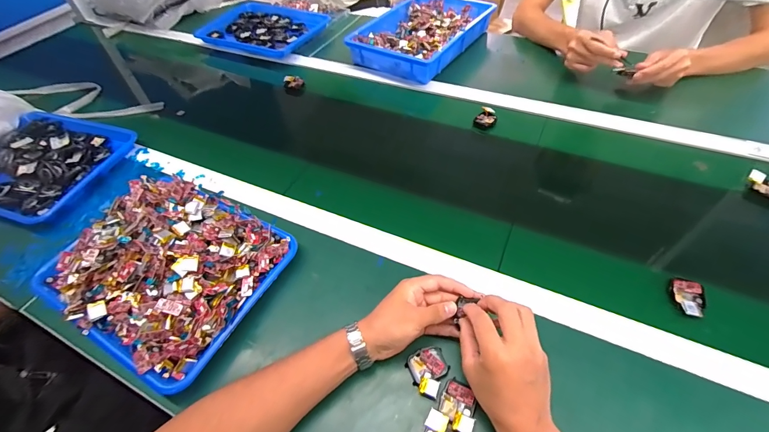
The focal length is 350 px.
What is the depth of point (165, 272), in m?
0.473
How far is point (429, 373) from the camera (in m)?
0.421
